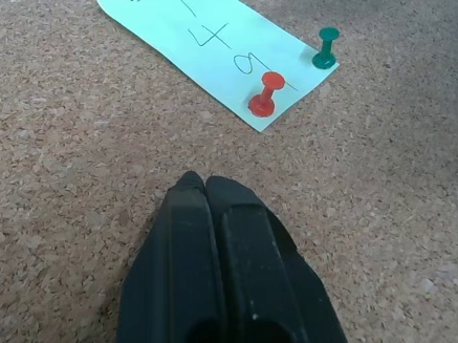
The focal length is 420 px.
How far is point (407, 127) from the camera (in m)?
0.14
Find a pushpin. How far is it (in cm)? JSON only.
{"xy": [261, 105], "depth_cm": 12.8}
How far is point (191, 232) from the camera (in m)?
0.07
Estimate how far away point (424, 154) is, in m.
0.13
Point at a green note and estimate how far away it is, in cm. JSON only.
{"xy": [212, 37], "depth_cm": 15.0}
